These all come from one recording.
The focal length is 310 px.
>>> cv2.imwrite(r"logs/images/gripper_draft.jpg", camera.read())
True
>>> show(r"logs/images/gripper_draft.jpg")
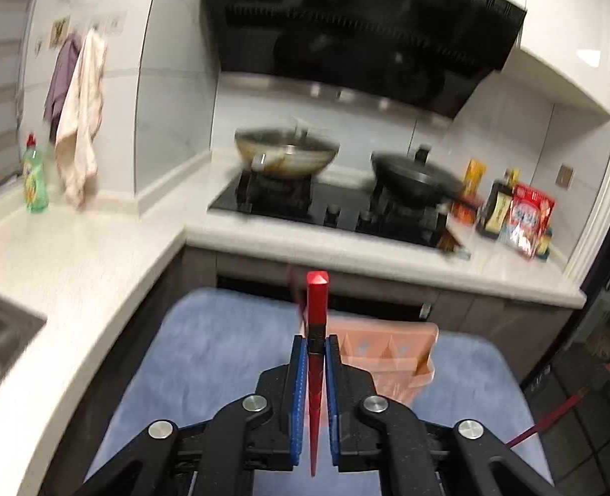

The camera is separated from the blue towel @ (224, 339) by 48.7cm.
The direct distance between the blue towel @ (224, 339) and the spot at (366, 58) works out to 92.7cm.
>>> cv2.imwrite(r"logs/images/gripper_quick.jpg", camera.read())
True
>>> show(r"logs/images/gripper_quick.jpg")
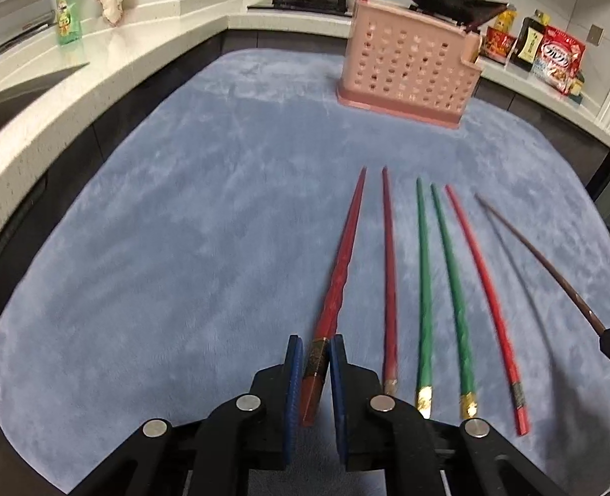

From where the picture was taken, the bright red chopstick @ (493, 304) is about 19.9cm away.
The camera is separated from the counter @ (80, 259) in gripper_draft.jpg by 49.8cm.
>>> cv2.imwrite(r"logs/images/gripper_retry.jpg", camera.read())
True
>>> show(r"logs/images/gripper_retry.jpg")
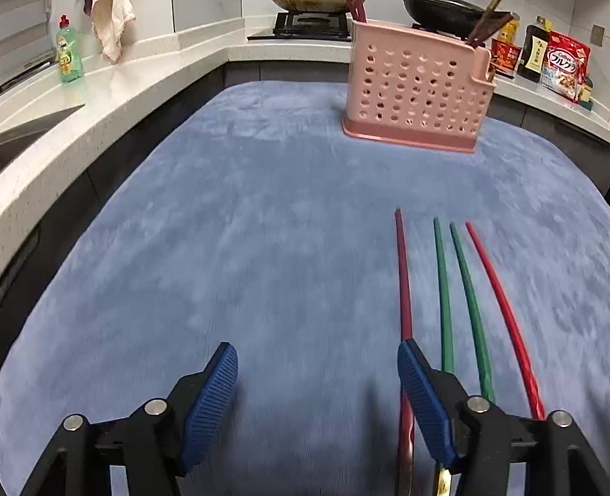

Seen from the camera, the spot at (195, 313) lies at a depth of 18.2cm.
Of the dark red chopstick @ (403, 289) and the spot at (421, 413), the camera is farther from the dark red chopstick @ (403, 289).
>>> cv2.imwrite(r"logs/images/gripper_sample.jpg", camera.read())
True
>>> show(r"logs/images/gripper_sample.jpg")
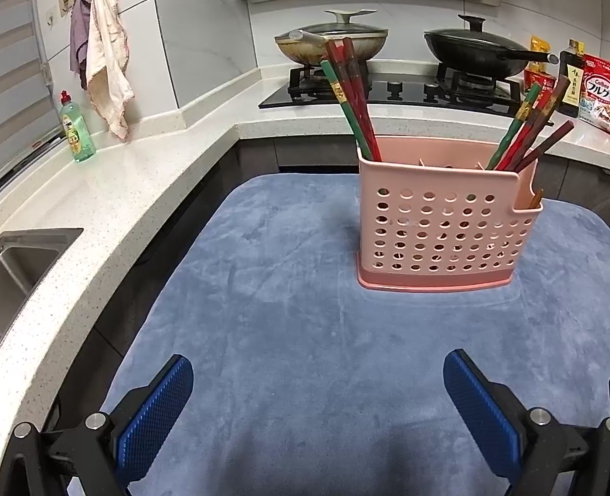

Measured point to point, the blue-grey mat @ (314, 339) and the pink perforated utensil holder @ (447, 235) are 15.5cm apart.
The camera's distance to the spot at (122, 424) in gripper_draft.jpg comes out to 30.7cm.
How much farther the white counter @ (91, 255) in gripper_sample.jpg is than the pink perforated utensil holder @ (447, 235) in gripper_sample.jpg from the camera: 7.1cm.
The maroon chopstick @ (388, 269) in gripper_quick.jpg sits 20.9cm from the camera.
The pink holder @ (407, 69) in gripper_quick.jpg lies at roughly 32.4cm from the camera.
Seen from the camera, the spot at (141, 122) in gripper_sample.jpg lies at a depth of 65.6cm.
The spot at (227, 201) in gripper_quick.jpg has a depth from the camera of 23.5cm.
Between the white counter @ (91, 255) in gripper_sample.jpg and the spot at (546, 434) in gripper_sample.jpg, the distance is 43.7cm.
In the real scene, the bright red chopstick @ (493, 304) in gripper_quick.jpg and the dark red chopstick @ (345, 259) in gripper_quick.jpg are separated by 12.1cm, point to point.
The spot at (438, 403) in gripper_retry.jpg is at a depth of 7.4cm.
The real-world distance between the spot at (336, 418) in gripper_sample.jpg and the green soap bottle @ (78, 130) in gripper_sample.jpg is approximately 92.3cm.
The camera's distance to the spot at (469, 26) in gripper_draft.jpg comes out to 59.3cm.
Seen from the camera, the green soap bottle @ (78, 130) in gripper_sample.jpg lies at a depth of 64.4cm.
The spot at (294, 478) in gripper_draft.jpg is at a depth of 30.0cm.
